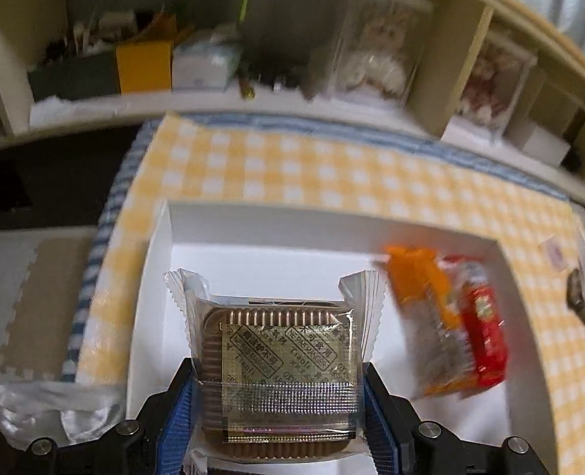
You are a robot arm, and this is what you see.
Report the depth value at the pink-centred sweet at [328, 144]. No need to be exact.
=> No pink-centred sweet in this image
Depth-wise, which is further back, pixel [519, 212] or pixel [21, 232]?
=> Pixel [21, 232]
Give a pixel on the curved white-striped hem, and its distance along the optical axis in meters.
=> Not in this picture
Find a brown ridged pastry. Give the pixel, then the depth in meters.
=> [277, 368], 0.10 m
